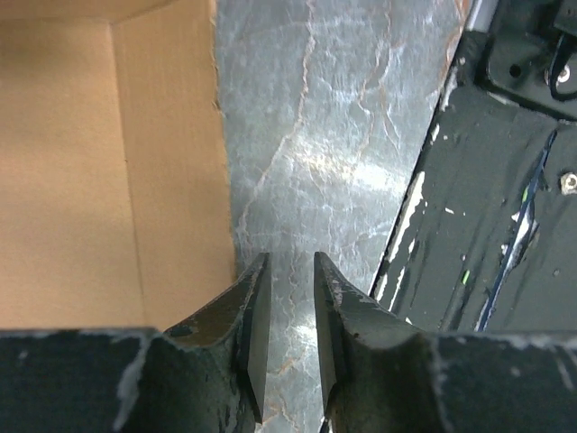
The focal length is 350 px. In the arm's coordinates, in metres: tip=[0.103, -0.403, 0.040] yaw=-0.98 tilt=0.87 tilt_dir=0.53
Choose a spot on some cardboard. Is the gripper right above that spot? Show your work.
Cardboard: at (114, 212)
Where the gripper would land: (284, 254)
Gap right in the image ≈ -0.081 m
Gap up in the image ≈ 0.021 m
Image right, in the arm's axes = (cos(yaw), sin(yaw)) = (cos(-0.98), sin(-0.98)) = (0.557, -0.830)
Image up, in the arm's axes = (-sin(yaw), cos(yaw)) = (0.830, 0.557)
Move = gap right × image right + gap up × image up = -0.081 × (0.557, -0.830) + 0.021 × (0.830, 0.557) = (-0.028, 0.079) m
Target = tip + move = (0.103, -0.403) + (-0.028, 0.079) = (0.075, -0.324) m
Length of the move = √((-0.028)² + 0.079²) = 0.084 m
Lined up (within 0.02 m)? 0.084 ≥ 0.02, so no
